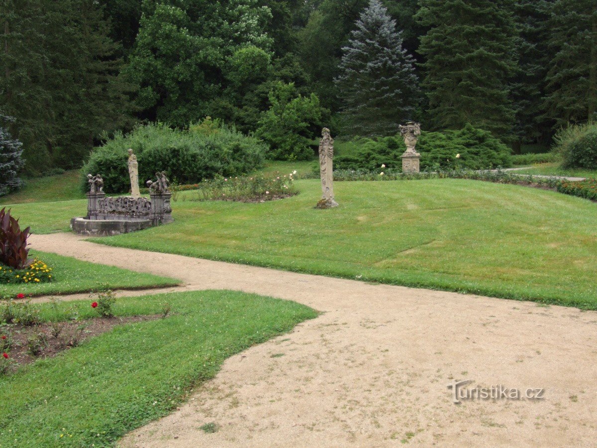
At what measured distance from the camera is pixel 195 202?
22.5m

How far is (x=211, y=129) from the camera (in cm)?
3866

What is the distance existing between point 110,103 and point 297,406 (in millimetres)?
39900

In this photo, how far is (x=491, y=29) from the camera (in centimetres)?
3888

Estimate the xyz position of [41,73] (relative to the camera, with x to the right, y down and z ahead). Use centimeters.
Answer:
(-1707, -1000, 3788)

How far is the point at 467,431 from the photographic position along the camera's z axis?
481cm

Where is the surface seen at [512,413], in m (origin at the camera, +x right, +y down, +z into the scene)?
(1.89, 1.68, 5.05)

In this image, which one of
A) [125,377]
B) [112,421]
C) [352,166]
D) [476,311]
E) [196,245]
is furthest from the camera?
[352,166]

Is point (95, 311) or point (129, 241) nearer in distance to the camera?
point (95, 311)

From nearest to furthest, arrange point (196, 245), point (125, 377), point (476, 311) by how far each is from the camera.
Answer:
point (125, 377), point (476, 311), point (196, 245)

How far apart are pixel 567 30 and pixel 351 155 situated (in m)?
20.4

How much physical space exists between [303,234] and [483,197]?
21.2 ft

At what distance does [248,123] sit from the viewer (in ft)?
143

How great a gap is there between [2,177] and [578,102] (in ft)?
126

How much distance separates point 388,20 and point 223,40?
12.8m

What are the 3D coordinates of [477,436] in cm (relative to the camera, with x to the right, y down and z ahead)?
(148, 176, 473)

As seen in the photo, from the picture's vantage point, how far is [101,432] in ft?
16.9

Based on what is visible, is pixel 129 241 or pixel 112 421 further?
pixel 129 241

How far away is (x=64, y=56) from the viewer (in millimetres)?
40250

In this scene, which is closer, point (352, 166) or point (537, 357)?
point (537, 357)

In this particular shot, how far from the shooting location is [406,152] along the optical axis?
27.4 m

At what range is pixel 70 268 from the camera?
12.9 metres

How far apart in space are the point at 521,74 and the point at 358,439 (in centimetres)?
4520
